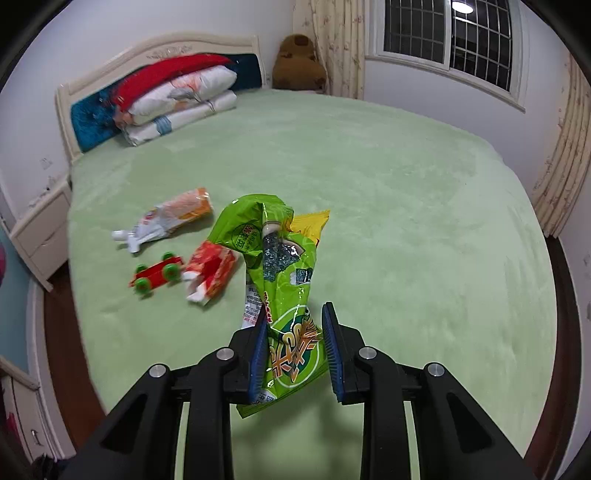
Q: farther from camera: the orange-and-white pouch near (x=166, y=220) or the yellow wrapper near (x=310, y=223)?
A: the orange-and-white pouch
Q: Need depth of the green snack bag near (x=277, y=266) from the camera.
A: 12.3 cm
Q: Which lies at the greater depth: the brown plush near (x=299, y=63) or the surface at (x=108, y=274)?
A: the brown plush near (x=299, y=63)
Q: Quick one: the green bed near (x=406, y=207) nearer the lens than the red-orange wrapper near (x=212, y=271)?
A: no
